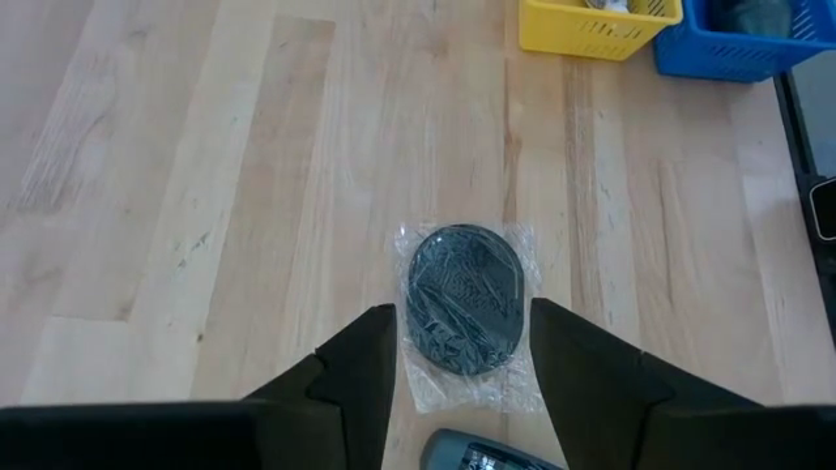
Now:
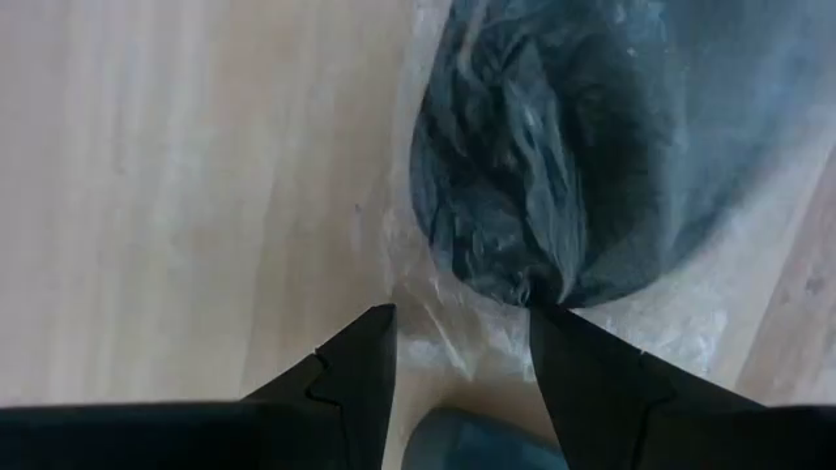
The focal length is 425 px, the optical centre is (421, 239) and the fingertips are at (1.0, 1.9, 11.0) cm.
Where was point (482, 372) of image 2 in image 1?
[459, 411]
